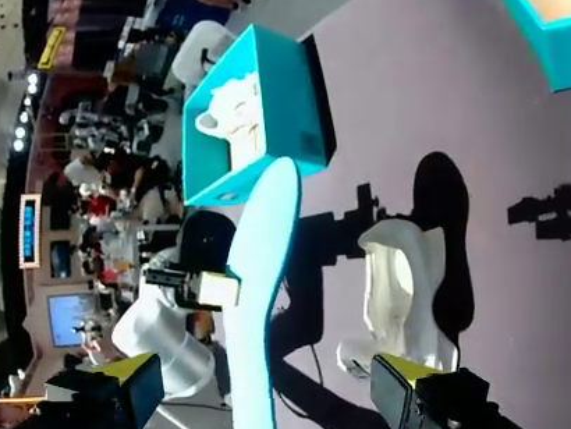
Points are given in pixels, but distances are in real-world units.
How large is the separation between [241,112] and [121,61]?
4.779m

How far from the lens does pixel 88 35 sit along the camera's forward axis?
3.727m

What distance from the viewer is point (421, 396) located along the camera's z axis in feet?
0.215

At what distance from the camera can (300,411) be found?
0.561 meters

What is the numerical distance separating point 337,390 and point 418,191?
1.285 feet

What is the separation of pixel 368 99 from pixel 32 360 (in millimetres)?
7419

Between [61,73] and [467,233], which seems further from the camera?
[61,73]

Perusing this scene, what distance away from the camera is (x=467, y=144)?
1.095ft

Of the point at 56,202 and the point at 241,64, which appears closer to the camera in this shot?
the point at 241,64

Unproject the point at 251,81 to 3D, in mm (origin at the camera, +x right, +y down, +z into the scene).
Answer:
(-69, -290, 588)

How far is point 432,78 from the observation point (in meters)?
0.368

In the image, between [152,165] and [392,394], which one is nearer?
[392,394]

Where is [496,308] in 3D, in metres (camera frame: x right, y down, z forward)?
(0.273, 0.109, 0.290)

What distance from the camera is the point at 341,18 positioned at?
49.9cm

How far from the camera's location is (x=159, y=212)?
8.726 feet

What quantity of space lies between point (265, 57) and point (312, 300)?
47.3 cm

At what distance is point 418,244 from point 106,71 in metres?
5.714

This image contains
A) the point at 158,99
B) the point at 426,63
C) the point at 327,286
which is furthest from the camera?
the point at 158,99

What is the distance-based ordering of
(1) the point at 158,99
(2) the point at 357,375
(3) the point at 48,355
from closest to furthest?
(2) the point at 357,375, (1) the point at 158,99, (3) the point at 48,355

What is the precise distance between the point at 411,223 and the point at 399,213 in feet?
0.242

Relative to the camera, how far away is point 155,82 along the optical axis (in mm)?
3408

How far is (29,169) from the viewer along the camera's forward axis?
4.380 meters

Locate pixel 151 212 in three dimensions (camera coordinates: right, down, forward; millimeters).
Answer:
(-1280, -44, 2608)
